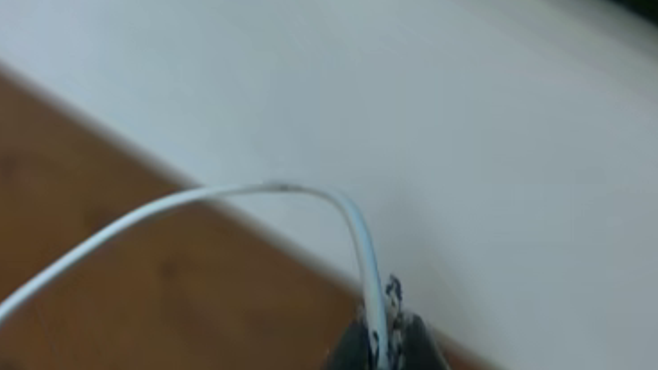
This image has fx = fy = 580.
camera-to-surface at 565,236 distance (centimeters):
50.9
farther of the surface at 449,252 and the surface at 610,93:
surface at 449,252
camera-to-surface at 635,16 distance (centimeters):
42.4
distance from camera to the surface at 306,288 (centimeters):
63.0
farther object (the surface at 161,242 | the surface at 630,15):
surface at 161,242
distance between the surface at 161,242 and the surface at 306,288 (centimeters):
15.7
